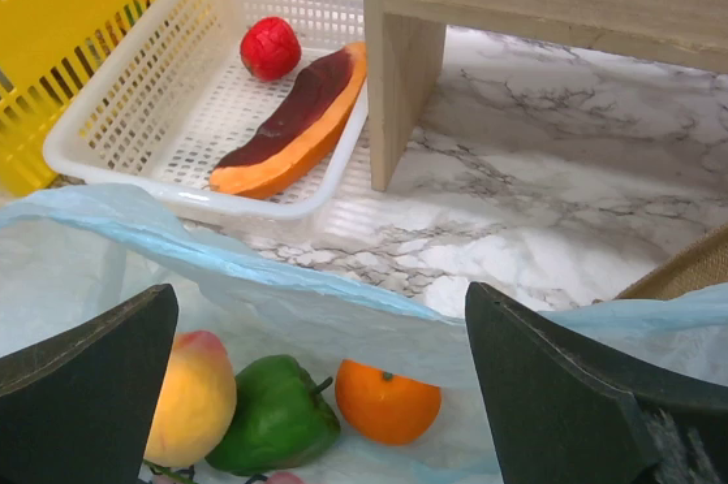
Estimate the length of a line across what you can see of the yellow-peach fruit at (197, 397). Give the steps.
True span ≈ 8.2 cm
Edges: (180, 467), (214, 335)
Span in pixels = √((214 - 180)² + (467 - 335)²) = 136 px
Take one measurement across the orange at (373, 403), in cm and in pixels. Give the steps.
True span ≈ 7.2 cm
Edges: (335, 392), (433, 422)
Span in pixels = √((433 - 335)² + (422 - 392)²) = 102 px
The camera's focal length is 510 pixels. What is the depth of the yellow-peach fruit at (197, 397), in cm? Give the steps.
Depth = focal length × true span / span in pixels = 510 × 8.2 / 136 = 30.8 cm
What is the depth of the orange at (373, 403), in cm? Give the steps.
Depth = focal length × true span / span in pixels = 510 × 7.2 / 102 = 36.0 cm
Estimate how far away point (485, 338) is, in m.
0.13
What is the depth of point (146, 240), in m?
0.23
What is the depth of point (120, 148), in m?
0.51
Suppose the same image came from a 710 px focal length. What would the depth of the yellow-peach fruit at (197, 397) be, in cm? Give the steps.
Depth = focal length × true span / span in pixels = 710 × 8.2 / 136 = 42.8 cm
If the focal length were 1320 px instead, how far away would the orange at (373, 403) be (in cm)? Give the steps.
Depth = focal length × true span / span in pixels = 1320 × 7.2 / 102 = 93.2 cm
